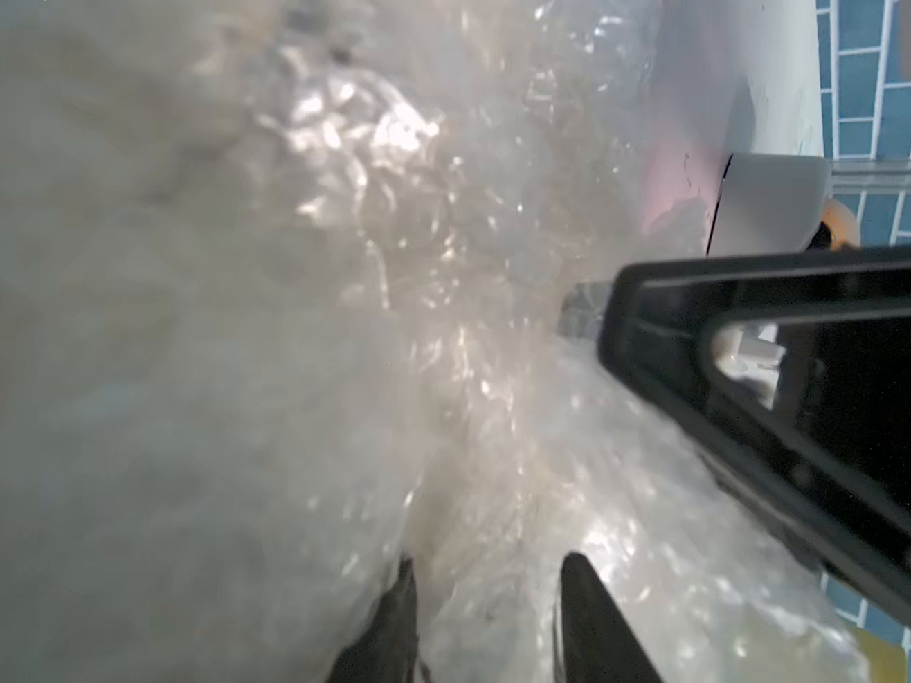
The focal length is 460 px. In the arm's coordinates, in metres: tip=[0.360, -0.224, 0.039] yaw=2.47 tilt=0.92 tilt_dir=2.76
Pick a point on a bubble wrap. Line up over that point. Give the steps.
Bubble wrap: pixel (238, 162)
Spot straight below the gripper: (424, 503)
Error right in the image ≈ -0.031 m
Error up in the image ≈ 0.073 m
Image right, in the arm's axes = (cos(yaw), sin(yaw)) = (cos(2.47), sin(2.47)) = (-0.783, 0.622)
Image up, in the arm's axes = (-sin(yaw), cos(yaw)) = (-0.622, -0.783)
Move = error right · image right + error up · image up = -0.031 · (-0.783, 0.622) + 0.073 · (-0.622, -0.783) = (-0.021, -0.076) m
New position = tip + move = (0.360, -0.224) + (-0.021, -0.076) = (0.339, -0.300) m
Distance to move = √((-0.021)² + (-0.076)²) = 0.079 m
Lined up before moving (within 0.02 m)? 0.079 ≥ 0.02, so no
